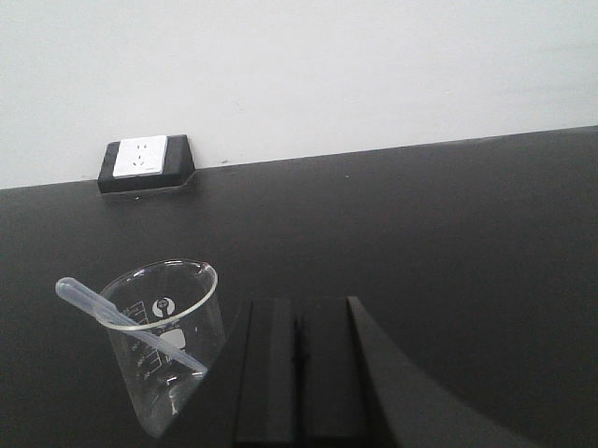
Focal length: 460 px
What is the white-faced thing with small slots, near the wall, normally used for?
Plugging in electrical devices.
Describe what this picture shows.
A clear cup-shaped container with a translucent stick in it stands on a dark surface, with a white-faced power outlet behind it against a pale wall.
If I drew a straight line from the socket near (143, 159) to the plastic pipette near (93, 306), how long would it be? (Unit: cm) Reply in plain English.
It's about 56.8 cm.
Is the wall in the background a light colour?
Yes, the wall is a pale, whitish colour.
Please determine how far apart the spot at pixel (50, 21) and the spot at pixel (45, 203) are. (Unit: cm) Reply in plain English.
It comes to 29.9 cm.
